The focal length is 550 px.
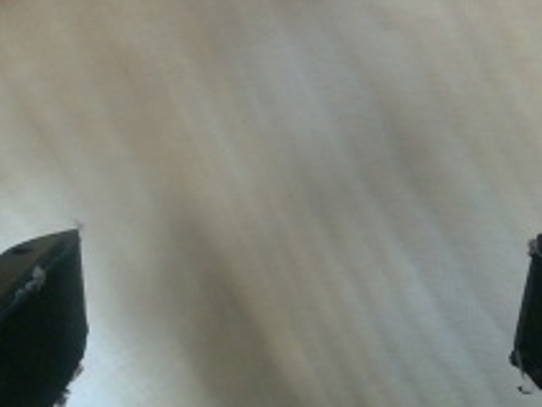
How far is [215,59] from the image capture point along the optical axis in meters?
0.16

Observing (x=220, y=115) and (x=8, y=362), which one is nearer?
(x=8, y=362)

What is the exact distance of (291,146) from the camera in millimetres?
158

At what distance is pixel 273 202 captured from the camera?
6.12 inches

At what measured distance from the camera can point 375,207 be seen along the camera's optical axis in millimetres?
160

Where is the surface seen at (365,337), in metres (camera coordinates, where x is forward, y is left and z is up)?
(0.155, -0.026, -0.038)

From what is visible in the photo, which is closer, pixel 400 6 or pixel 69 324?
pixel 69 324

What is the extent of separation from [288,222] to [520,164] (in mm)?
71

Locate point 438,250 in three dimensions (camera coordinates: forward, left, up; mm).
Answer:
(161, -48, -14)

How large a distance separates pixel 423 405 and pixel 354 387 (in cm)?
2.1

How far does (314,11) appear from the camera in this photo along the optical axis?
0.16m

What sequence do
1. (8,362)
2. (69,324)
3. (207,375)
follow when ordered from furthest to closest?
(207,375) → (69,324) → (8,362)

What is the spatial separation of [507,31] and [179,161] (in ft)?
0.34

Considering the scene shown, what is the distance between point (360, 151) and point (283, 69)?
0.03 metres

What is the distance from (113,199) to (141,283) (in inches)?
0.95

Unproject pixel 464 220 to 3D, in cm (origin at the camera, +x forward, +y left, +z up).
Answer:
(16.3, -5.6, -0.5)

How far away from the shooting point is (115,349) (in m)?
0.14

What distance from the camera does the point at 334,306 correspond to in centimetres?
15.5

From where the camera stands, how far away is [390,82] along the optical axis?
16.4cm

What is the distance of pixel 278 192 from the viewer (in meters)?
0.16

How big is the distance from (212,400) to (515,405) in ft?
0.29

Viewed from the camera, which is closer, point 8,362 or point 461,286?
point 8,362

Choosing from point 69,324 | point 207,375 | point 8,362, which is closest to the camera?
point 8,362
